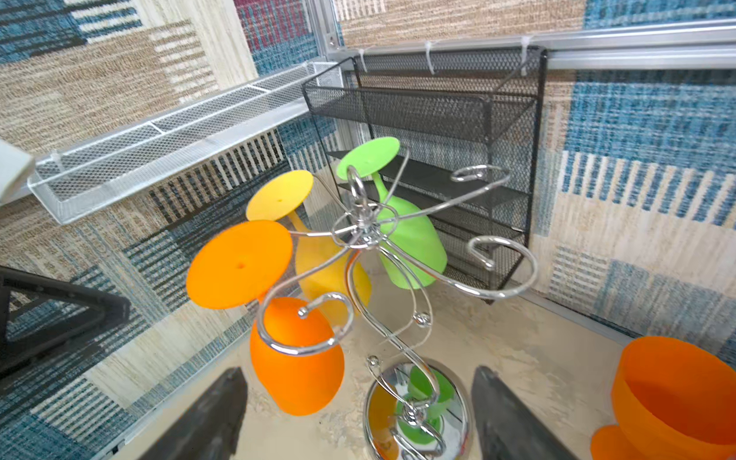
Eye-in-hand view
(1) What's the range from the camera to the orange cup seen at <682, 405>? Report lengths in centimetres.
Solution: ~30.1 centimetres
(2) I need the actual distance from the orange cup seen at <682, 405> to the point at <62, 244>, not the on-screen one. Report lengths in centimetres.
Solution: ~75.3 centimetres
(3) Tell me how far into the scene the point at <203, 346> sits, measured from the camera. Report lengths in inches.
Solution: ~24.2 inches
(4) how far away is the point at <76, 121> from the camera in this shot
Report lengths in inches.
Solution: ~14.8 inches
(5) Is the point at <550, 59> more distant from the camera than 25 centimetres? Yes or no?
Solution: Yes
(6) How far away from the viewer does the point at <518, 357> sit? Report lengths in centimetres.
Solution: ~47.5 centimetres
